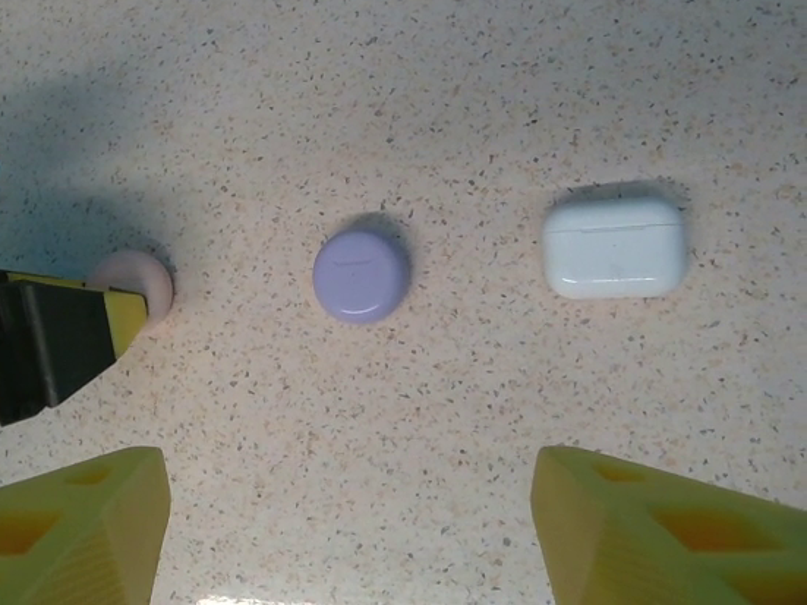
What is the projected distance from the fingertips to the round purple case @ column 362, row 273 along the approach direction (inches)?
Approximately 7.3 in.
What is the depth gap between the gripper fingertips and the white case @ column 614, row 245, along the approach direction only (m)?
Approximately 0.160 m.
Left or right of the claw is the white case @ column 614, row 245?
Right.
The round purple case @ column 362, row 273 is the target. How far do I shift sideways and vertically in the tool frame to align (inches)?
Right 0.3 in and down 2.3 in.
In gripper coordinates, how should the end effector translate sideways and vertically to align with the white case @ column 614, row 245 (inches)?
Right 4.6 in and down 1.2 in.
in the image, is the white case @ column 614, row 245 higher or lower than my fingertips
Higher.
